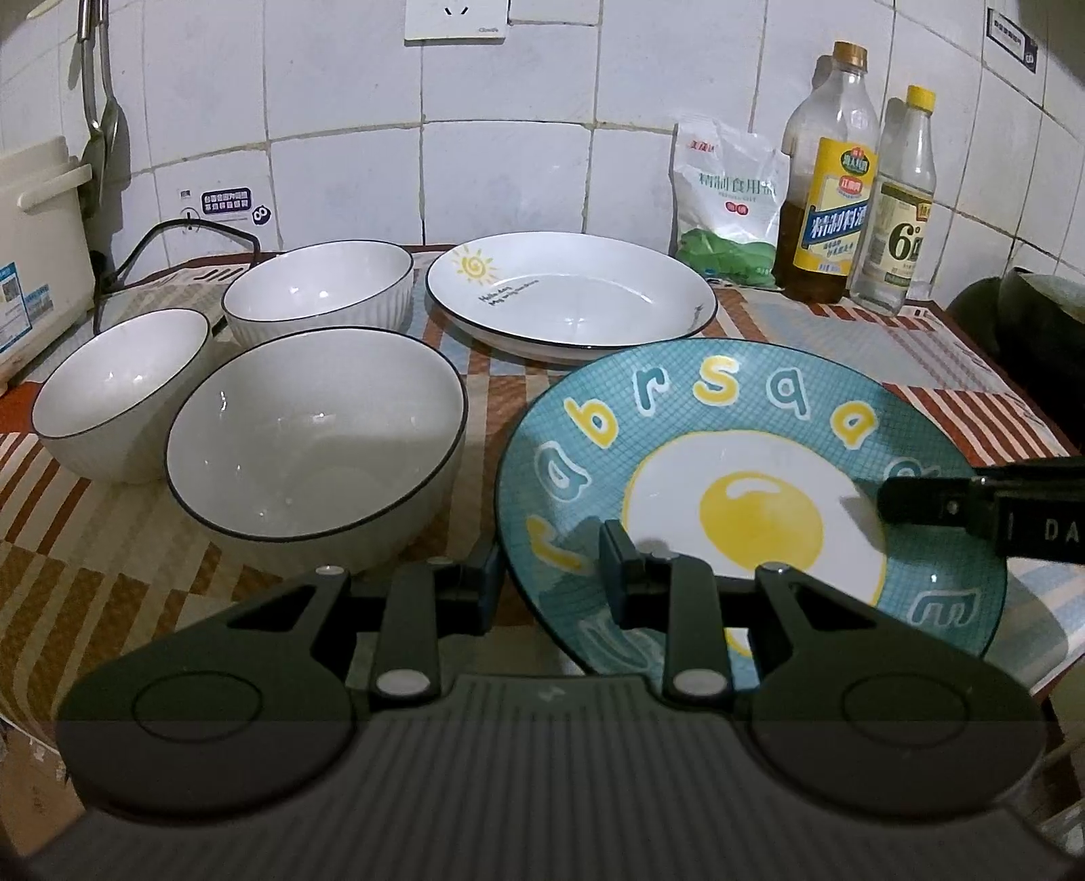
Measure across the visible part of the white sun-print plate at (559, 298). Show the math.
Physical size ≈ 19.3 cm
Edge pixels: (428, 289), (716, 308)
Apparent size = sqrt((716 - 428)^2 + (308 - 289)^2) = 289 px
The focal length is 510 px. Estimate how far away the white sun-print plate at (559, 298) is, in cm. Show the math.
Depth = focal length * physical size / apparent size = 510 * 19.3 / 289 = 34.1 cm
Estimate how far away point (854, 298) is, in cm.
45.4
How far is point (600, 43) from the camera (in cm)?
34.3
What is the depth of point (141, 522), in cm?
18.6
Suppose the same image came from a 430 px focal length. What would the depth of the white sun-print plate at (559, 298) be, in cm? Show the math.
Depth = focal length * physical size / apparent size = 430 * 19.3 / 289 = 28.7 cm
